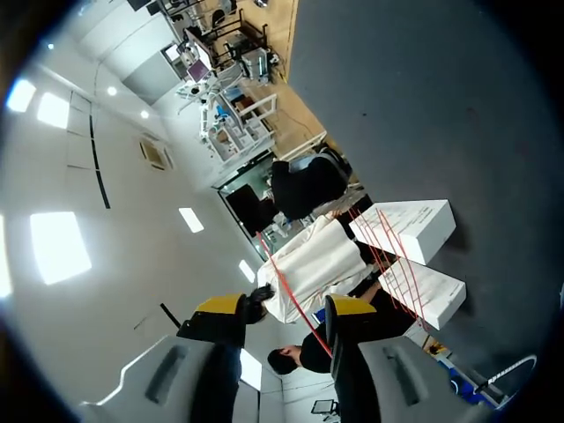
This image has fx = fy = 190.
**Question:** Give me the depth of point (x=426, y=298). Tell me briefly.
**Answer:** From where the picture was taken, point (x=426, y=298) is about 31.4 cm away.

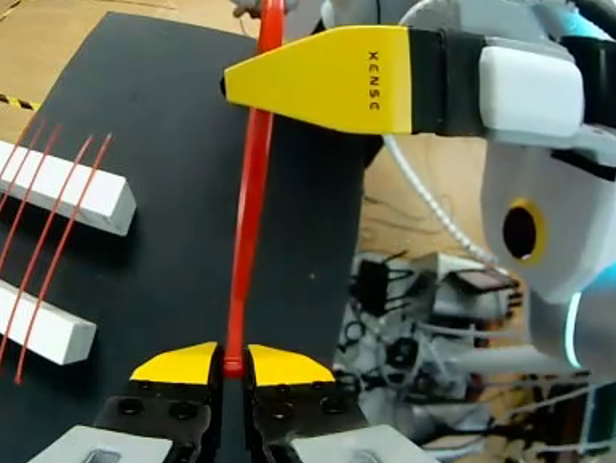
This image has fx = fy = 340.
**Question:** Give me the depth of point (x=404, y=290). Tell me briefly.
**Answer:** From where the picture was taken, point (x=404, y=290) is about 129.0 cm away.

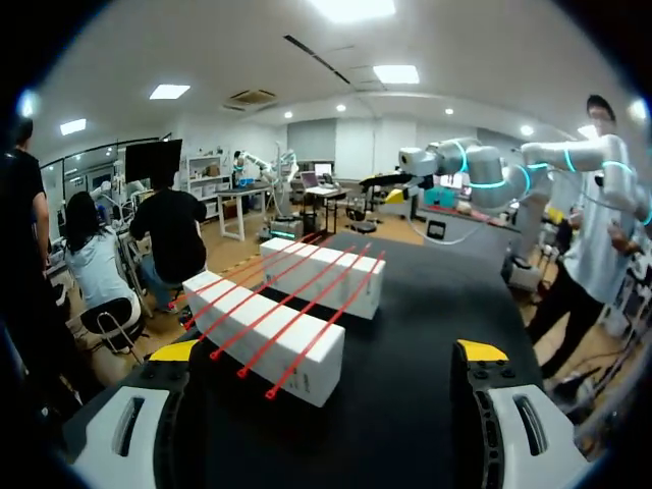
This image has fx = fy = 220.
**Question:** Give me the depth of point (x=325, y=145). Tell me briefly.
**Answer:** From where the picture was taken, point (x=325, y=145) is about 509.0 cm away.

